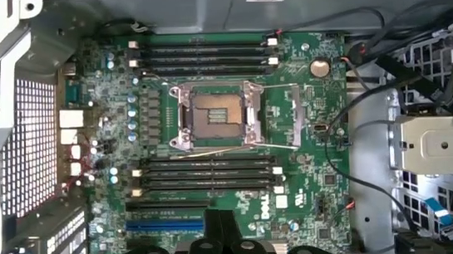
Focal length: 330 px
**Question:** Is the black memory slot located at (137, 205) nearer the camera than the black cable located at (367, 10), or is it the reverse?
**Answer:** The black cable

